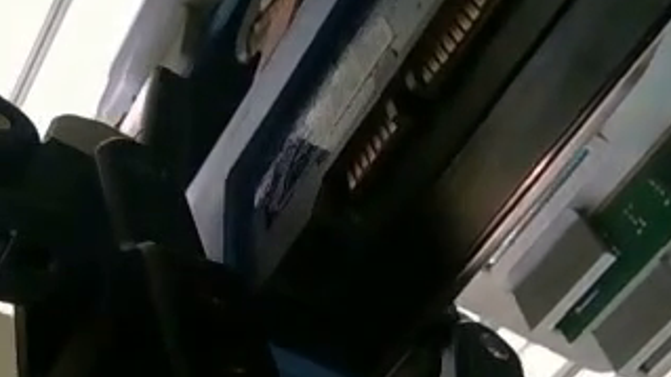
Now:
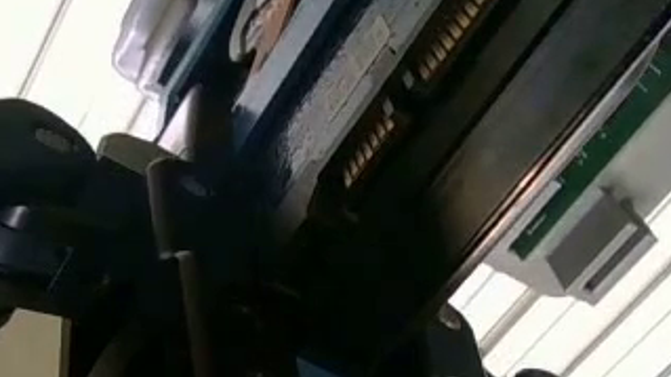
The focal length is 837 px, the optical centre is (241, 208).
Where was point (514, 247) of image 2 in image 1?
[560, 327]
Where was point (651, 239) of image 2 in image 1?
out of view
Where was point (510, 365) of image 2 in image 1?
out of view
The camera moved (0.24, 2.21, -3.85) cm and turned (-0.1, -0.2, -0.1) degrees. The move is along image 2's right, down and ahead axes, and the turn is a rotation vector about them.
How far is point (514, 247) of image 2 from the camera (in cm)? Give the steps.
Same point in image 1: (560, 327)
Lens distortion: small
Without the rotation = (560, 327) rotated by (0.1, 0.2, 0.1) degrees = (563, 326)
Parallax in y = 326 - 247 = 79 px
Pixels from centre = 326 - 208 = 118 px
Depth = (focal length * move down - pixels from centre * move ahead) / parallax = (837 * 2.21 - 118 * (-3.85)) / 79 = (1849.77 - (-454.3)) / 79 = 2304.07 / 79 = 29.2 cm
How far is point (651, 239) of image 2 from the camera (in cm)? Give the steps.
Same point in image 1: out of view, so can't triangulate
Depth ≈ 29.2 cm
